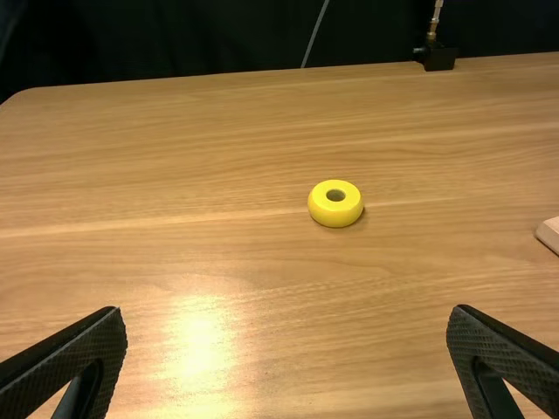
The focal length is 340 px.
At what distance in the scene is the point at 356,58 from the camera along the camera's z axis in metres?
0.684

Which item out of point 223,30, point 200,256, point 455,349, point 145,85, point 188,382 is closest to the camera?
point 455,349

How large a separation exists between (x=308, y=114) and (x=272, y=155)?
105mm

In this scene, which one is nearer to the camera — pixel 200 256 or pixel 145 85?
pixel 200 256

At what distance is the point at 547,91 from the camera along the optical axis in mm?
473

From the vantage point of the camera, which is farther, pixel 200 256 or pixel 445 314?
pixel 200 256

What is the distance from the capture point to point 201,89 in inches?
20.72

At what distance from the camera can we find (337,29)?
646 millimetres

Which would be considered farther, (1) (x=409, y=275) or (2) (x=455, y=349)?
(1) (x=409, y=275)

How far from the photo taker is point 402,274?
10.07 inches

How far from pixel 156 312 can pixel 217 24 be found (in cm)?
59.2

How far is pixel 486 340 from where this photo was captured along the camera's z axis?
0.224 feet

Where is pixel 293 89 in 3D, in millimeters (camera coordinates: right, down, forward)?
(17, -178, 512)

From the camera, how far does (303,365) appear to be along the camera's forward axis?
209mm

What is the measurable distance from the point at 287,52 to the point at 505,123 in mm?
436

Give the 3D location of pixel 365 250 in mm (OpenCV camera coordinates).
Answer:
(67, 34, 275)

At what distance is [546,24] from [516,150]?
480 millimetres

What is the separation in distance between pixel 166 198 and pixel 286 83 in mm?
294

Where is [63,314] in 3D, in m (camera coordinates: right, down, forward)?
(-0.157, 0.077, 0.242)

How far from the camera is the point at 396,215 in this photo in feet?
0.995

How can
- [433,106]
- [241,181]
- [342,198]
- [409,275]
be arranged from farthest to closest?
1. [433,106]
2. [241,181]
3. [342,198]
4. [409,275]

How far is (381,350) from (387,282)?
54 mm

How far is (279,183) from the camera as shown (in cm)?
34.4
